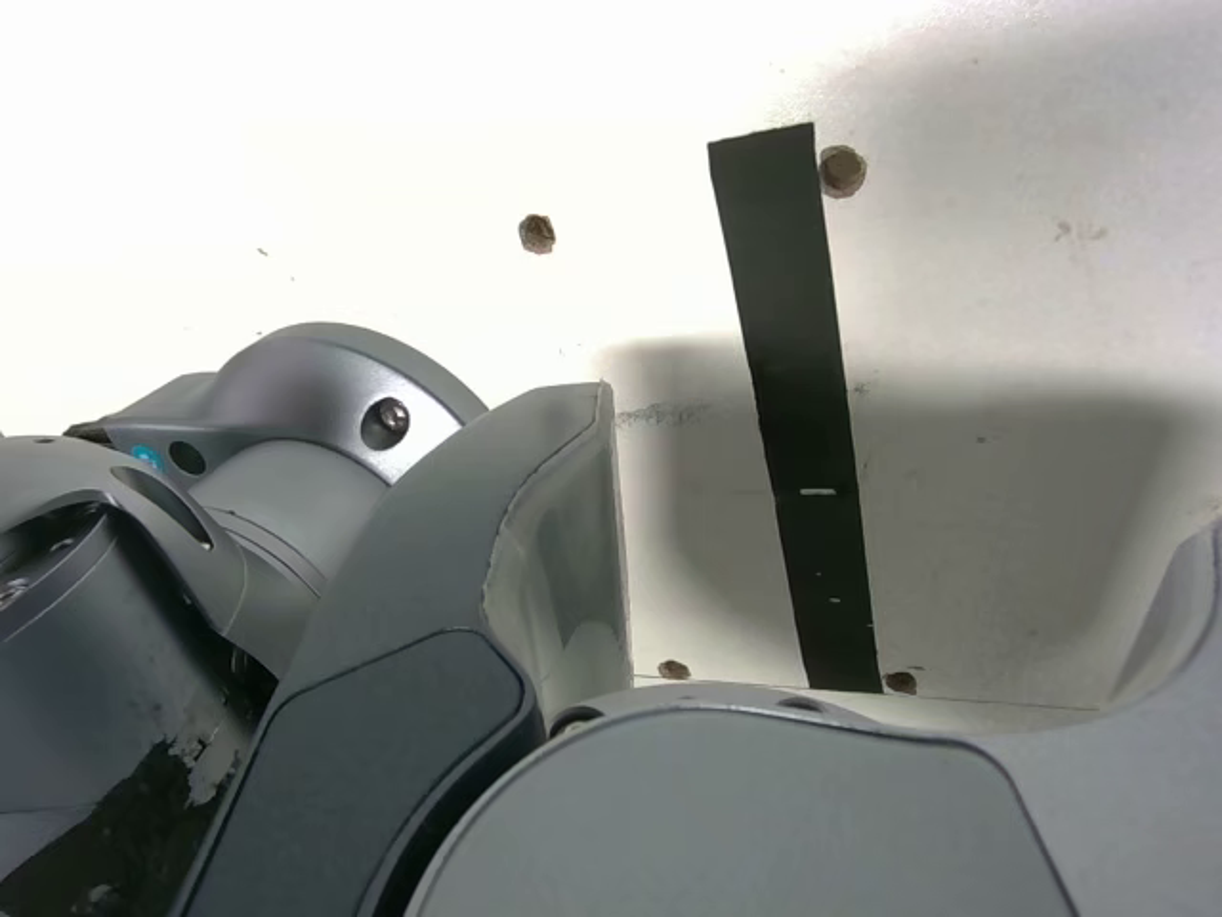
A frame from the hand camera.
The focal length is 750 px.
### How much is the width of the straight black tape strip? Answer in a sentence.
To grasp the straight black tape strip, the gripper must open about 2.0 centimetres.

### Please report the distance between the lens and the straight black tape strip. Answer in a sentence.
The straight black tape strip lies at roughly 16.6 centimetres from the camera.

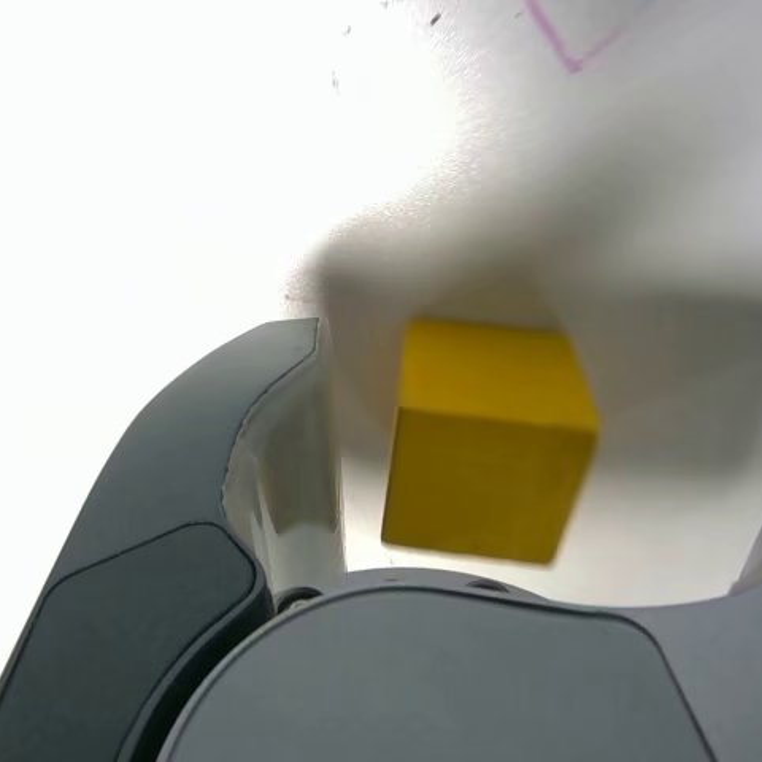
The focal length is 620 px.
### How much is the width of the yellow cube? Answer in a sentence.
To grasp the yellow cube, the gripper must open about 3.9 centimetres.

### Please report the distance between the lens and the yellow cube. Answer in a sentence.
The yellow cube lies at roughly 12.5 centimetres from the camera.

